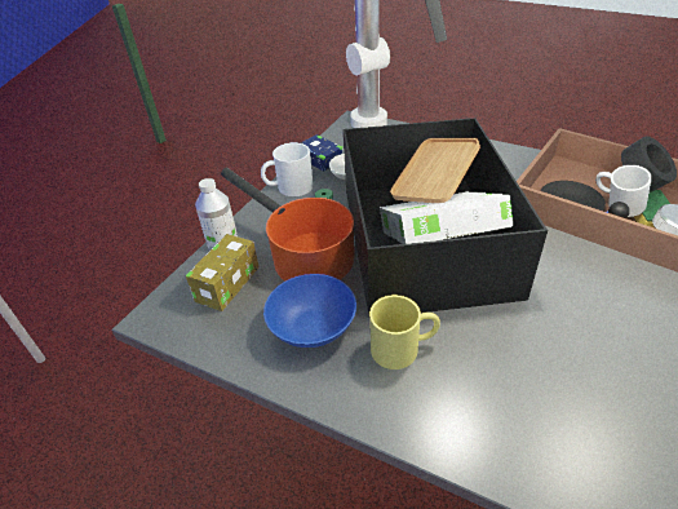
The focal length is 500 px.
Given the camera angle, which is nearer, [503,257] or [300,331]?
[503,257]

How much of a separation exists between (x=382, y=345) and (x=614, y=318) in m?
0.433

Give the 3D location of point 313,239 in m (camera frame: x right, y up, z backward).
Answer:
(-0.055, 0.032, -1.083)

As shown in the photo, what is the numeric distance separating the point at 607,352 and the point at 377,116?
0.875 meters

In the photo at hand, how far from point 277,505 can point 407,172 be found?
1.003m

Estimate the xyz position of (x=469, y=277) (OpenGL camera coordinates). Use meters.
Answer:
(0.227, -0.039, -0.869)

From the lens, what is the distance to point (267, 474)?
1495 mm

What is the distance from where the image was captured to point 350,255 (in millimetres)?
990

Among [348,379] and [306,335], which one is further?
[306,335]

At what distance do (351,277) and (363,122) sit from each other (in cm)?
58.1

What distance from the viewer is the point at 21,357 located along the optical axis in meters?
1.870

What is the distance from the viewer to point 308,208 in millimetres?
1056

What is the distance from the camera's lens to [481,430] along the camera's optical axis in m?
0.747

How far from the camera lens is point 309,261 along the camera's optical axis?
933 millimetres

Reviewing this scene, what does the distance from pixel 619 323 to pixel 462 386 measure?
321 mm

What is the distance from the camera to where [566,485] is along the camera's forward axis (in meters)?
0.681

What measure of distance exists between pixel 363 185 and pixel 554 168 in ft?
1.602

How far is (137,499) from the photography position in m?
1.470

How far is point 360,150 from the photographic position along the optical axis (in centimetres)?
113.3

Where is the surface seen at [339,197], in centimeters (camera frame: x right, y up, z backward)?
(0.0, 13.8, -120.0)
